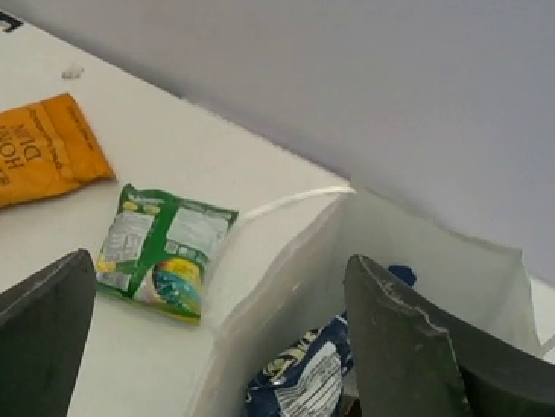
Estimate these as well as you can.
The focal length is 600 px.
Is pixel (163, 99) in front of pixel (70, 340), as seen from the camera? Answer: no
Is pixel (330, 67) in front of pixel (134, 388), as seen from the camera? Answer: no
Is pixel (250, 44) in front of pixel (507, 399), as seen from the camera? Answer: no
How far does pixel (330, 67) sit from pixel (507, 399)? Answer: around 618 mm
Could you estimate how far pixel (438, 14) is from the camera? Answer: around 549 mm
In three-dimensional space, how far apart are pixel (70, 340) and pixel (134, 388)? Answer: around 446 mm
